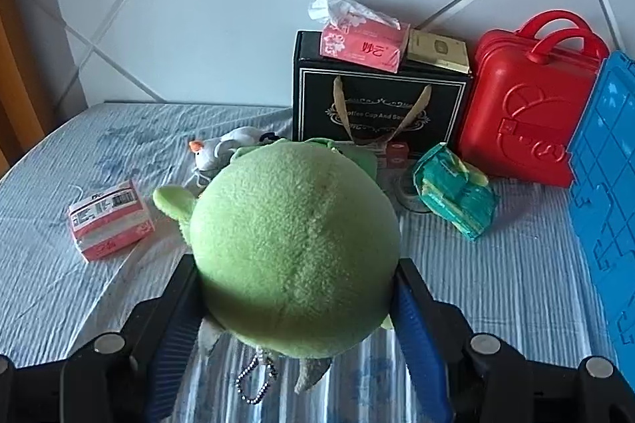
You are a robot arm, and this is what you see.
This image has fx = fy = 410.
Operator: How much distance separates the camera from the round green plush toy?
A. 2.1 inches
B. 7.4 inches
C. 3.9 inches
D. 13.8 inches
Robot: C
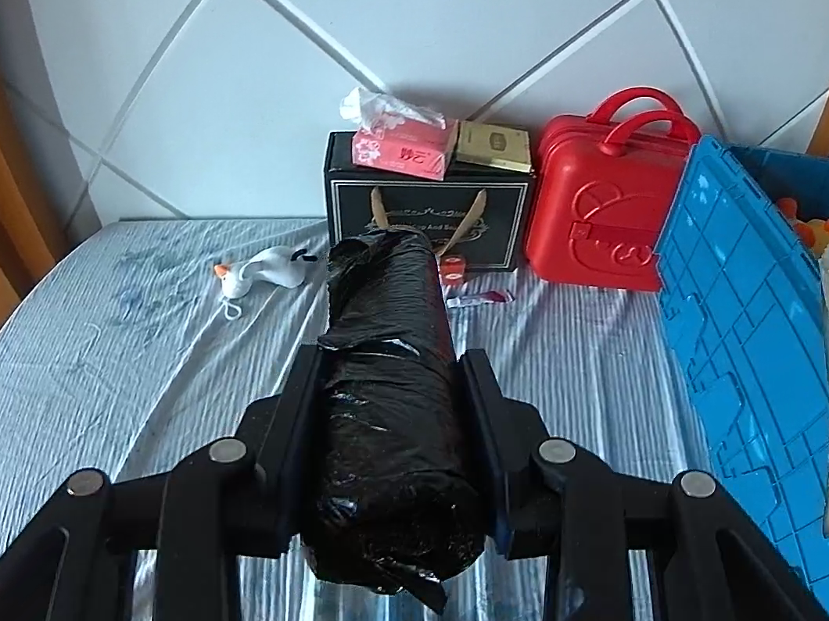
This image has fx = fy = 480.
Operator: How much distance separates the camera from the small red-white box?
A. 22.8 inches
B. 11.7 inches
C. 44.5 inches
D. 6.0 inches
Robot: A
